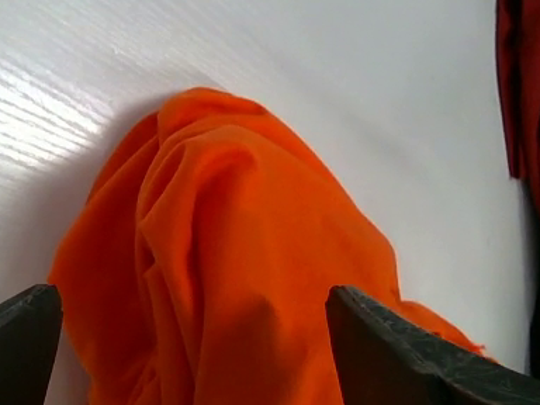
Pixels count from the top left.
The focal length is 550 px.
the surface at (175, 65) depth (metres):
0.220
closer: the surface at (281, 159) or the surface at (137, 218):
surface at (137, 218)
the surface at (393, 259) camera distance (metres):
0.234
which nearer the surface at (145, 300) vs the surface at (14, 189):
surface at (145, 300)
